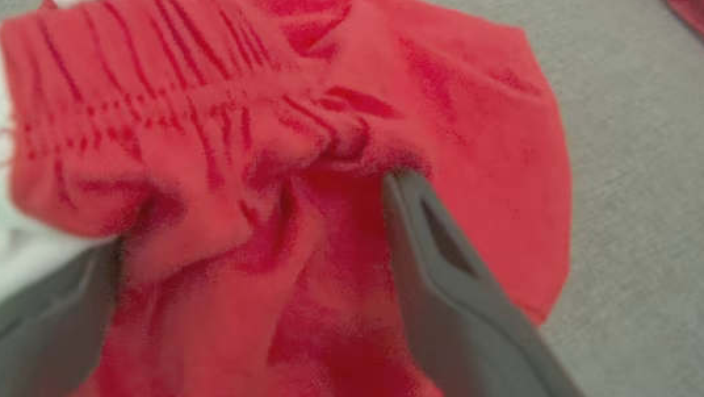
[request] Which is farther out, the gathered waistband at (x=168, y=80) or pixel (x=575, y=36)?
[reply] Pixel (x=575, y=36).
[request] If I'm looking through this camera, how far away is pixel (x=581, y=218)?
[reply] 241 mm.
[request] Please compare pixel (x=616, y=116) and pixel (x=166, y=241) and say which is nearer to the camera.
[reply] Pixel (x=166, y=241).
